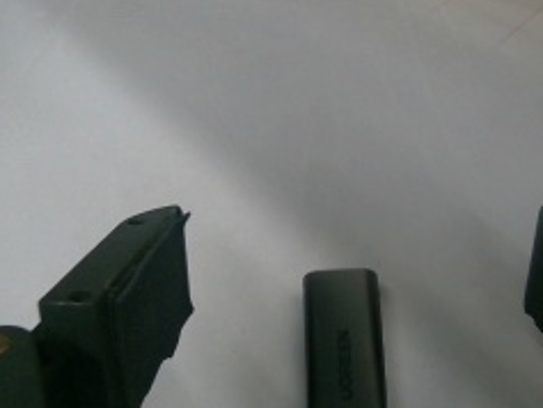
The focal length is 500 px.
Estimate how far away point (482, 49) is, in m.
0.18
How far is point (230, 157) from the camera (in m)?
0.16
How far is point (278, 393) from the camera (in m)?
0.12
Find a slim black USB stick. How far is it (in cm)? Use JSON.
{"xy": [344, 326], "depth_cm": 11.4}
